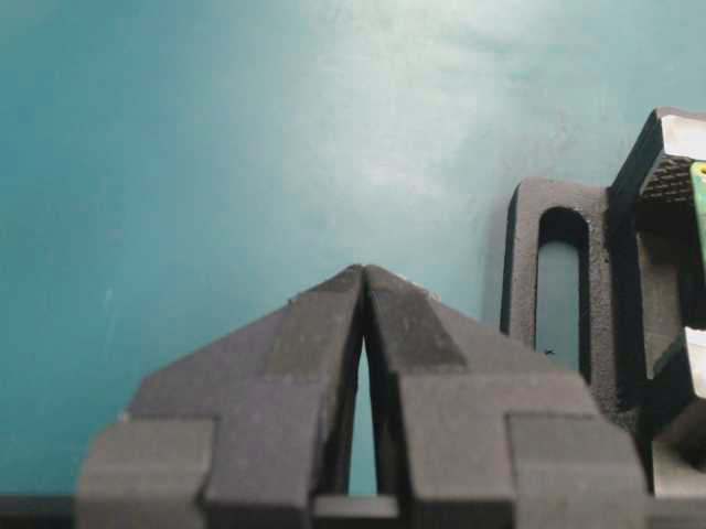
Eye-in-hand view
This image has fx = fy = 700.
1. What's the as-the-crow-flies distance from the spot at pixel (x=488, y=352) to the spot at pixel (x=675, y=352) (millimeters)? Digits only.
100
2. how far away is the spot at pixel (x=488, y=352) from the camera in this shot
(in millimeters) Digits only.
90
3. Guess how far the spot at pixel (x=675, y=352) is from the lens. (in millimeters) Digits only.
168
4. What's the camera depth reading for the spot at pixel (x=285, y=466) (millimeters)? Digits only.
69
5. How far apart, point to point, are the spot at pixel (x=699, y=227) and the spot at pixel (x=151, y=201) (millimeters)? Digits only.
177
